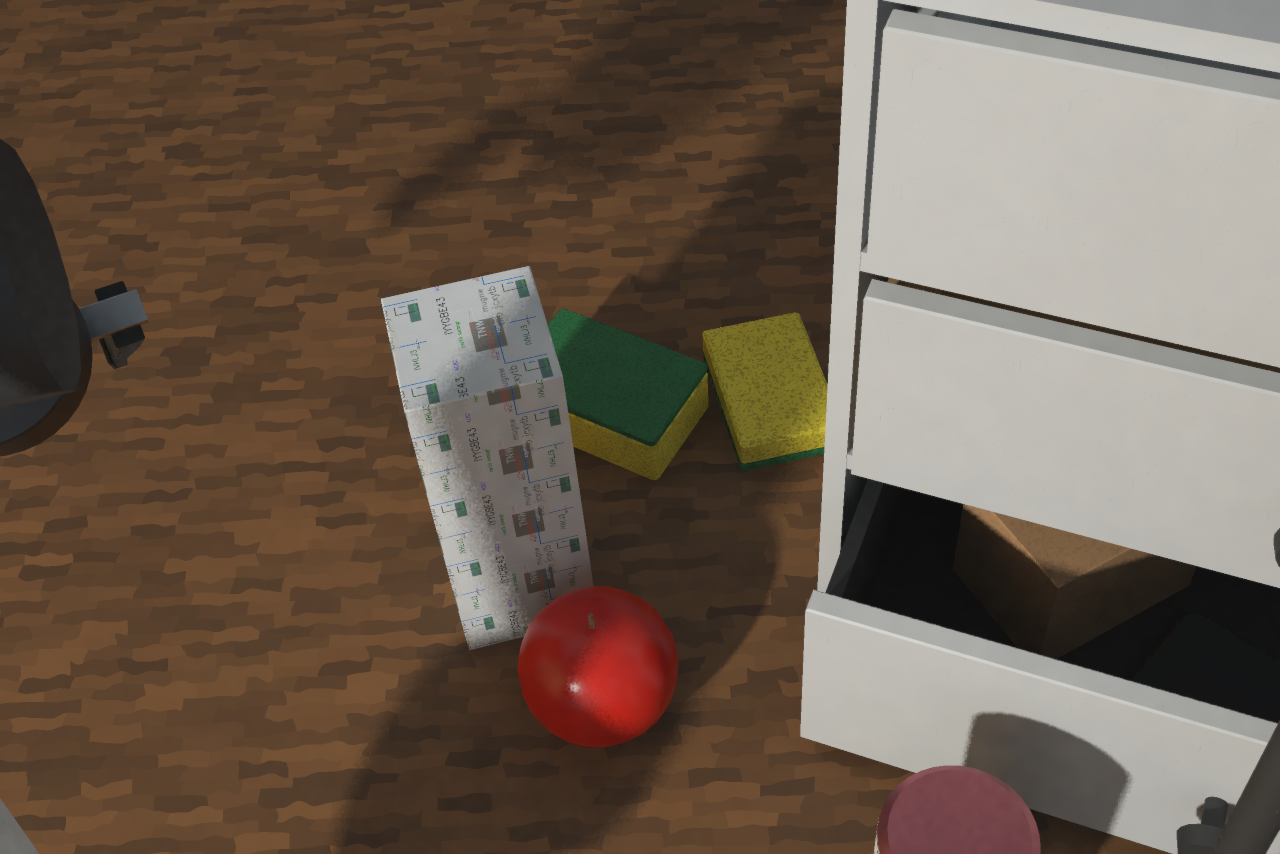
the box at [492, 447]–the point at [154, 196] distance: 485 millimeters
the sponge at [627, 393]–the point at [883, 556] distance: 174 millimeters
the point at [876, 557]–the point at [963, 384] distance: 189 millimeters
the point at [678, 326]–the point at [888, 221] distance: 397 millimeters
lens-to-box at [492, 447] distance: 740 millimeters
depth to the sponge at [627, 393]: 921 millimeters
far object the point at [888, 221] vs the point at [883, 556]: the point at [883, 556]
lens-to-point at [876, 557] distance: 835 millimeters
